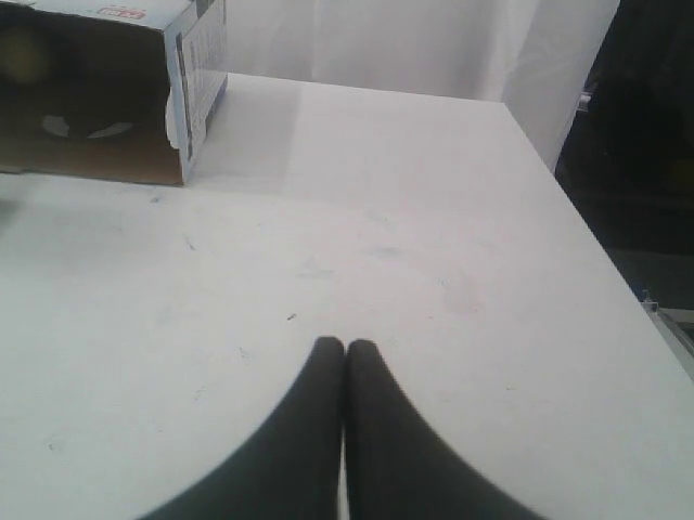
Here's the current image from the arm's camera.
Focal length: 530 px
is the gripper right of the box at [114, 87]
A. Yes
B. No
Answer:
A
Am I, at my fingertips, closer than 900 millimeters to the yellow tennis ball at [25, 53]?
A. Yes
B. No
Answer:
A
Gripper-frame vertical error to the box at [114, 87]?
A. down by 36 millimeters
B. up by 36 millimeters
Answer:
B
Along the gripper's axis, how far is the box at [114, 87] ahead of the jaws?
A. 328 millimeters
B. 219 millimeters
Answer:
A
